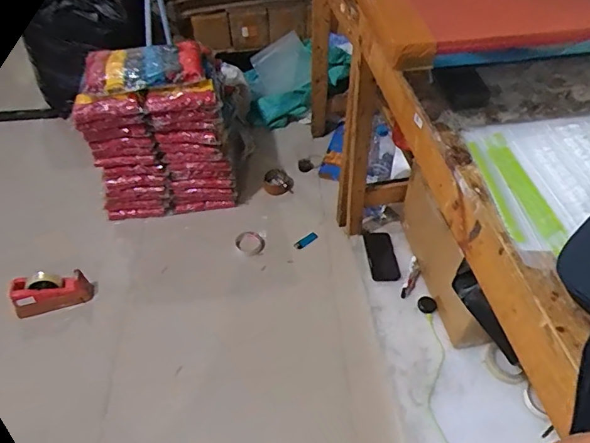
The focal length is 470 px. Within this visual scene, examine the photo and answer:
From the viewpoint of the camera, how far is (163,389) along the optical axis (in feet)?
3.848

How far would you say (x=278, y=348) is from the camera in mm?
1213

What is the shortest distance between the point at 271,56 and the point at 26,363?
1.398 metres

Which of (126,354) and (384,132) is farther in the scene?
(384,132)

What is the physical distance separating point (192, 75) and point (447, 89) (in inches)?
28.76

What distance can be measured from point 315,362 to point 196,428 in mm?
327

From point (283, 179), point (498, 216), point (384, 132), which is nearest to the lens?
point (498, 216)

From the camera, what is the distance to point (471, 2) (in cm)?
69.1

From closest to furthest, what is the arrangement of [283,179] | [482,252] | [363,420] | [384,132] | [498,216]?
1. [498,216]
2. [482,252]
3. [363,420]
4. [384,132]
5. [283,179]

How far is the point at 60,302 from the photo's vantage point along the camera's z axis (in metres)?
1.263

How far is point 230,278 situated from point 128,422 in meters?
0.464

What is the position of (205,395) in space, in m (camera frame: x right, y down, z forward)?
(-0.221, 0.430, 1.175)

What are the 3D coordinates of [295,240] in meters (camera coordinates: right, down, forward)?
(0.002, 0.057, 1.471)

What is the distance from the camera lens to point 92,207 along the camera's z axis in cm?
146.1

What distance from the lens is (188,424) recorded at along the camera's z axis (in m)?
1.145

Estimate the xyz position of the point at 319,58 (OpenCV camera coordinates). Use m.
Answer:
(0.081, -0.536, 1.561)

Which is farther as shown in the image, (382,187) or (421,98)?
(382,187)

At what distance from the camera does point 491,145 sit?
0.634m

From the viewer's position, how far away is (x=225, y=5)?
5.742 ft

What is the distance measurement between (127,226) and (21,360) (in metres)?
0.495

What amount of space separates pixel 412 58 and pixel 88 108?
91.0cm

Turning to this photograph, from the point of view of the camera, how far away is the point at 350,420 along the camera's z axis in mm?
1126

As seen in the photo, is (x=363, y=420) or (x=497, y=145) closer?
(x=497, y=145)
